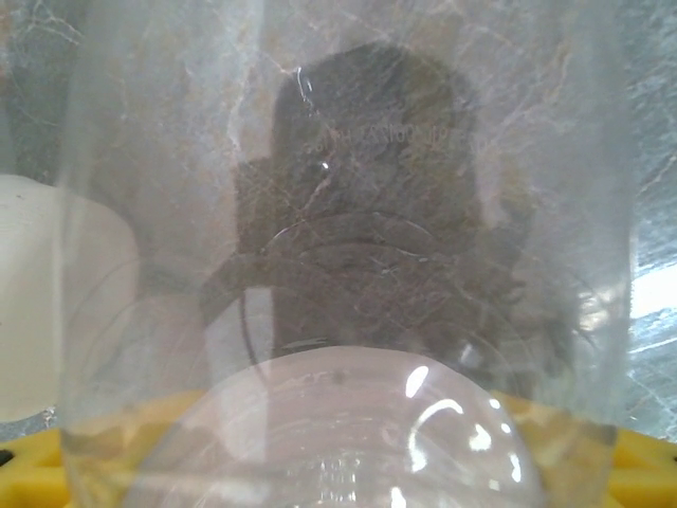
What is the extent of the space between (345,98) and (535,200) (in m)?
0.039

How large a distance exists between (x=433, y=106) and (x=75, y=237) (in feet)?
0.273

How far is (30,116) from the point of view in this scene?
0.088 metres

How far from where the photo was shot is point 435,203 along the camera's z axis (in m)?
0.078

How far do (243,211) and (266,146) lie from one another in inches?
0.56

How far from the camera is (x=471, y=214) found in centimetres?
7.8

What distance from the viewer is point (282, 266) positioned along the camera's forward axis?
0.089 metres

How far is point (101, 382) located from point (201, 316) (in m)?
0.033

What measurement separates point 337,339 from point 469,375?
0.029 meters

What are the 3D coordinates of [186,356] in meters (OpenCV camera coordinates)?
(-0.036, 0.025, 0.101)

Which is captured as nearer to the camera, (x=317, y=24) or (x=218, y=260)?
(x=317, y=24)

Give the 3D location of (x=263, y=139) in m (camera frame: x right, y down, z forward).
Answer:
(-0.013, -0.022, 0.080)

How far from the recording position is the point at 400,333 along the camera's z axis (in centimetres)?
8.9

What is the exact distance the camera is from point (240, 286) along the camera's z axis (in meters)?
0.093

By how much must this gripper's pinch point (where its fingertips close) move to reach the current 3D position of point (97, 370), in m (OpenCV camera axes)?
(-0.060, -0.006, 0.010)

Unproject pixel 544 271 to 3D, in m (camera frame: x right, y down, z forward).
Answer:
(0.040, 0.003, 0.079)

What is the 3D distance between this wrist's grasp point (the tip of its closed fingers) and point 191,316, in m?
0.040

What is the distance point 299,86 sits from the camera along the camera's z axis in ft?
0.248

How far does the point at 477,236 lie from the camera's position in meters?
0.079

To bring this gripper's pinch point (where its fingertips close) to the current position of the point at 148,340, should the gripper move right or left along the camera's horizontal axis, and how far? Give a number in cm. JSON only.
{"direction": "left", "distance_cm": 4.7}

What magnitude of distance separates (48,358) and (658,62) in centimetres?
11.1

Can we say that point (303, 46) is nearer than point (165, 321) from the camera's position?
Yes

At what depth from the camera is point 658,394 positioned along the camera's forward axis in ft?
0.273
